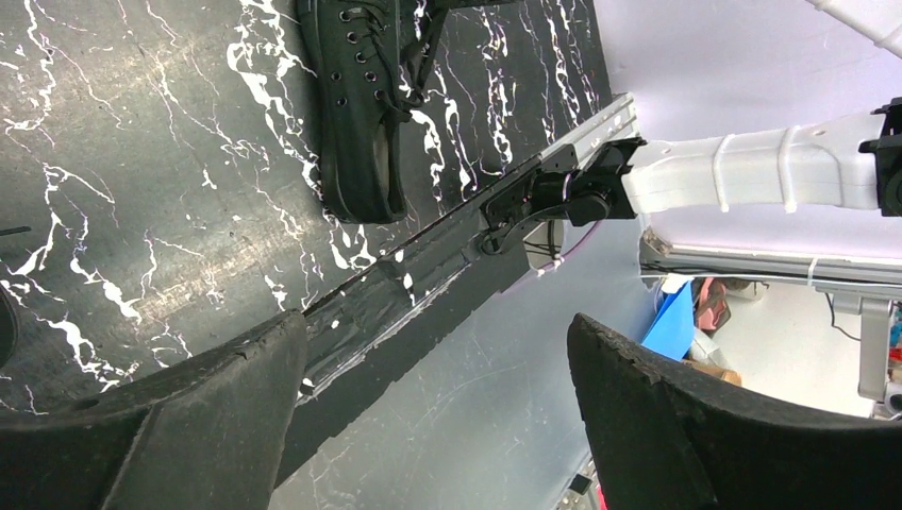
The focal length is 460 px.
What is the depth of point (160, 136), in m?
0.322
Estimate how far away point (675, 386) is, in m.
0.083
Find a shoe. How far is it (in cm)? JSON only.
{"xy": [349, 27], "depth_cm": 36.3}
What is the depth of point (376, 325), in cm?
45.9
